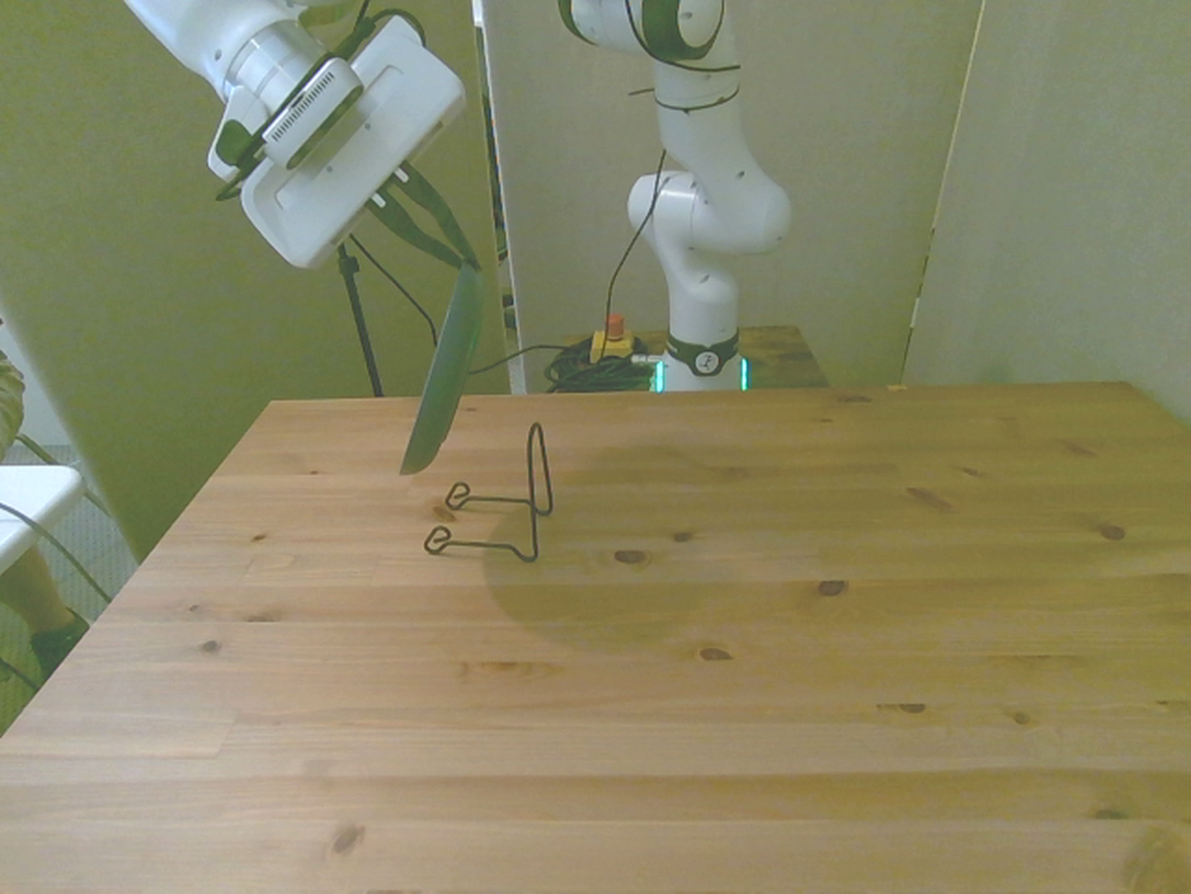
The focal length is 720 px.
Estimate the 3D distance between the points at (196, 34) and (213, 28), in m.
0.014
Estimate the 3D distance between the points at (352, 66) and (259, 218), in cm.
13.7
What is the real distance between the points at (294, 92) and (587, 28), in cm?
44.0
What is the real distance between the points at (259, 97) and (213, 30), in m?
0.053
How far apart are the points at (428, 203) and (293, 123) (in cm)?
11.3
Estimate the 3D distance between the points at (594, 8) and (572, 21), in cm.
5.8
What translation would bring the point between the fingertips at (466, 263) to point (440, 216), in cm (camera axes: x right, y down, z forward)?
-1.8, -3.3, -1.9
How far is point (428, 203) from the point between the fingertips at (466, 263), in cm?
5.4
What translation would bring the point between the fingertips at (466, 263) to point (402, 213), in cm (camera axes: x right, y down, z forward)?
-4.7, -3.5, -2.2
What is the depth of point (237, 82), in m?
0.533
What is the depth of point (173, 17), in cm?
52.2
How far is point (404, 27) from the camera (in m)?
0.565
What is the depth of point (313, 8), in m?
0.586
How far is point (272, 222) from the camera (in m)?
0.572
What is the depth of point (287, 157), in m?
0.564
